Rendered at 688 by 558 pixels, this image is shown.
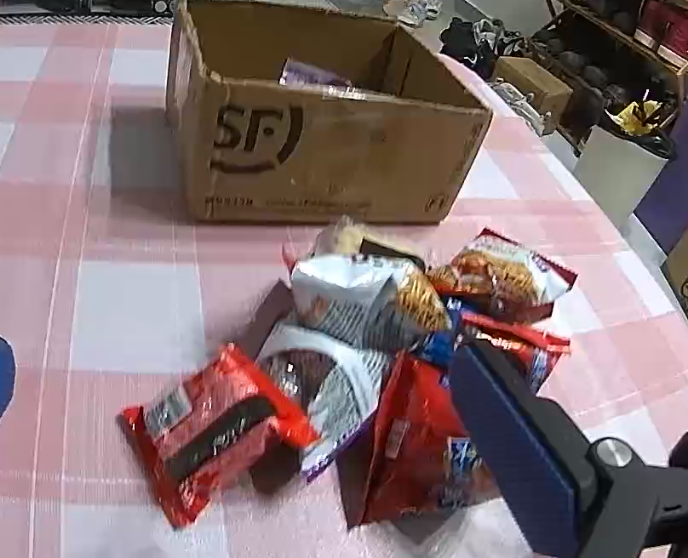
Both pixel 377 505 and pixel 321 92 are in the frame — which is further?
pixel 321 92

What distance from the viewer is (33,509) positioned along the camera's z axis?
0.194 meters

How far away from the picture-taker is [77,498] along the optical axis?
0.677 ft

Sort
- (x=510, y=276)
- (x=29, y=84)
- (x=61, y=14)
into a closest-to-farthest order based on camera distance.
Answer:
(x=510, y=276), (x=29, y=84), (x=61, y=14)

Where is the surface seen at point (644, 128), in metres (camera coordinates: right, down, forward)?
(0.826, -0.356, 1.219)

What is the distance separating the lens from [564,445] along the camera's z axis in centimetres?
8.3

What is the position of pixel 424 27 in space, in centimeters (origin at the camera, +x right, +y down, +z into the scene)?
(39.4, -107.9, 214.1)

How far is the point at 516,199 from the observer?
1.597 ft

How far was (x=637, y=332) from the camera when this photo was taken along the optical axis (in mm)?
405

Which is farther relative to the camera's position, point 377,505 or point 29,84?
point 29,84

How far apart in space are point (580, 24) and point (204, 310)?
1989mm

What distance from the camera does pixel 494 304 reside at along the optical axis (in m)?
0.335

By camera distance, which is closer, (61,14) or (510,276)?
(510,276)

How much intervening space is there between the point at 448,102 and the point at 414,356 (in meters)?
0.224

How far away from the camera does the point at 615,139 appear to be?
4.050ft

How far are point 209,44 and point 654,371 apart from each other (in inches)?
18.33

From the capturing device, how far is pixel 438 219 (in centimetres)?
42.0

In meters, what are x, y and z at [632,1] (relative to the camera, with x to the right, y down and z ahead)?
(1.060, -0.880, 1.460)

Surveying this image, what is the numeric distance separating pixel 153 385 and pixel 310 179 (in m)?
0.172

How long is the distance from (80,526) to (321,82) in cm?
35.6

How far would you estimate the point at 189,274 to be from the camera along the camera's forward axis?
1.043 feet

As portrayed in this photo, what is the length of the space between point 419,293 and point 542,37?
76.14 inches

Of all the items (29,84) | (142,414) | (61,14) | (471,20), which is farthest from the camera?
(471,20)
